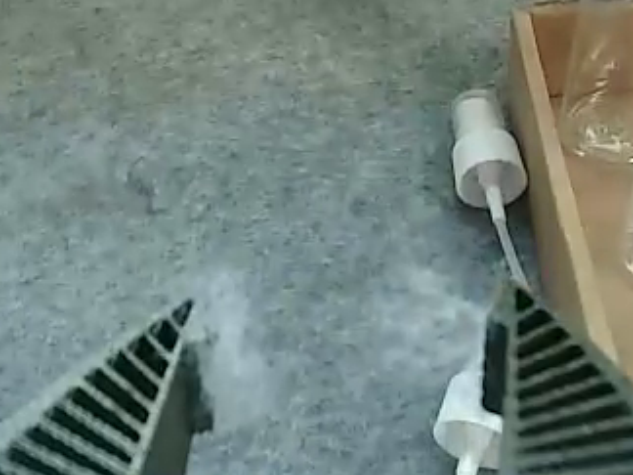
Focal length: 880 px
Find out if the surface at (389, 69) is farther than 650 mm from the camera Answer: no
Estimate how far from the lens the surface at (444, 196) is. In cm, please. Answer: It's roughly 31.0 cm from the lens.
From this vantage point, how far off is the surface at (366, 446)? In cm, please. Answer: Depth: 25.7 cm.
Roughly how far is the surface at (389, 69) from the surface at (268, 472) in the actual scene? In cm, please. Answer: I get 17.0 cm.
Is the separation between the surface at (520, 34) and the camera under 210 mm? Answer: no
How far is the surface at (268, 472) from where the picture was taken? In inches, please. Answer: The camera is 10.0 in from the surface at (268, 472).
